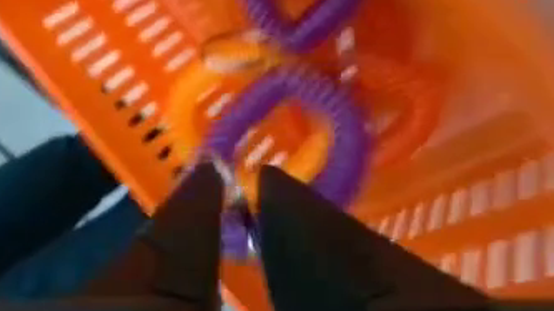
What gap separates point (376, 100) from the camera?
0.158 m

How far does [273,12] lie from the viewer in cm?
14.9

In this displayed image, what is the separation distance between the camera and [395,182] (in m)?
0.184

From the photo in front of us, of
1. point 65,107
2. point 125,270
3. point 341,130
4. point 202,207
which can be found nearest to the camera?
point 125,270

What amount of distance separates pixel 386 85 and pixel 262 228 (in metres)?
0.070

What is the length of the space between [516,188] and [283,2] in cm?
8.2

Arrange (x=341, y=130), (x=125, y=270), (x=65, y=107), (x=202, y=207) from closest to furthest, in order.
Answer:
(x=125, y=270) < (x=202, y=207) < (x=341, y=130) < (x=65, y=107)

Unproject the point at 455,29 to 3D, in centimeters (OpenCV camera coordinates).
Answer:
(4.6, -3.4, 14.8)

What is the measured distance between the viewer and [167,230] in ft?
0.247

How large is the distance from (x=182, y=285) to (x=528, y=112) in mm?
119

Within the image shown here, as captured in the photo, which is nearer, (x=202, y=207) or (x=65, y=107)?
(x=202, y=207)

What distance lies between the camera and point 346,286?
66 millimetres

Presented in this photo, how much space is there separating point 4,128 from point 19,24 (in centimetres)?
199.3

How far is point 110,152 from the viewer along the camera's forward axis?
0.161 meters

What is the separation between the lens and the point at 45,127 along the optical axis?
1.750 metres

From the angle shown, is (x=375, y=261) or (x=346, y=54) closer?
(x=375, y=261)

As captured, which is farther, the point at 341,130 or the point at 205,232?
the point at 341,130

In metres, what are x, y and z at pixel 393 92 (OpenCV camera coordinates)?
(0.032, -0.018, 0.157)

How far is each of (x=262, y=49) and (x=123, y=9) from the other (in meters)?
0.058

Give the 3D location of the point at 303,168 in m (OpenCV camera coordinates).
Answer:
(0.006, 0.003, 0.149)

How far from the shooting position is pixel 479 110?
158mm

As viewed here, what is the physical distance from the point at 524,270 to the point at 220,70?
9.0cm

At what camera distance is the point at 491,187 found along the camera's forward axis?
0.163 meters
